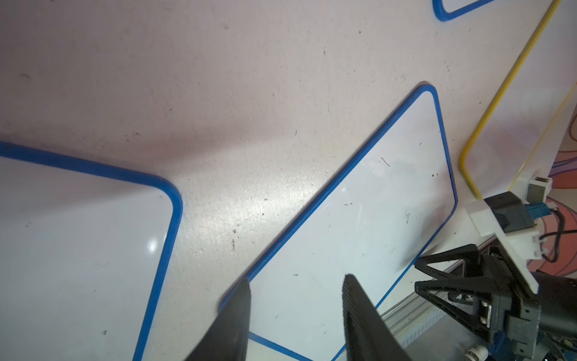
1. At what distance from the camera does the board at pixel x=511, y=142 appear in cm?
33.1 cm
2. The whiteboard at pixel x=371, y=221 is on the left or the right of the end effector?
Right
3. The gripper must shift which way to line up with the board at pixel x=511, y=142, left or right?
Right
